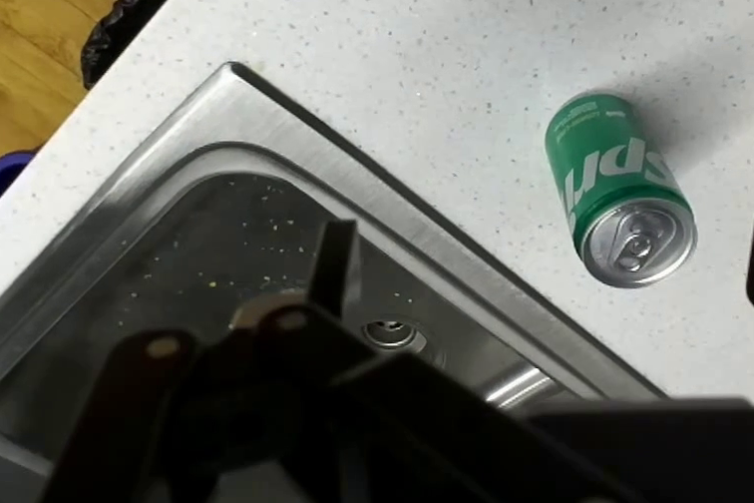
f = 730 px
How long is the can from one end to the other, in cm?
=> 10.8
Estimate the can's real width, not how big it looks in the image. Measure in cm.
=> 5.6
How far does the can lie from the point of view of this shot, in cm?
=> 34.7
